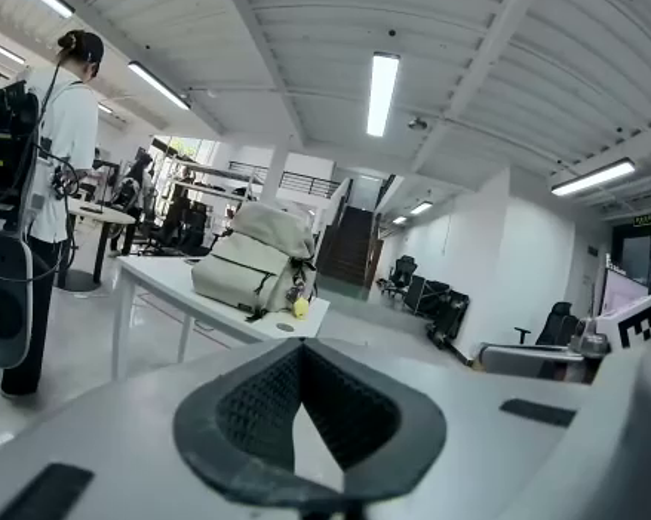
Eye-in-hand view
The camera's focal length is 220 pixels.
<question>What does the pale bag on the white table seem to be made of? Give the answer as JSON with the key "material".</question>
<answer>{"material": "fabric"}</answer>
<question>Please report the distance between the lens and the backpack at (254, 271). (Unit: meters) Roughly is fine.</question>
<answer>0.7 m.</answer>
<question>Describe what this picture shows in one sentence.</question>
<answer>A black gripper is in the foreground of a bright, white-walled indoor workspace, with a pale bag on a white table, people standing on the left, office chairs, and a staircase in the back.</answer>
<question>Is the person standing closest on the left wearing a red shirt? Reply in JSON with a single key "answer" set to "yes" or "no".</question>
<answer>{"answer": "no"}</answer>
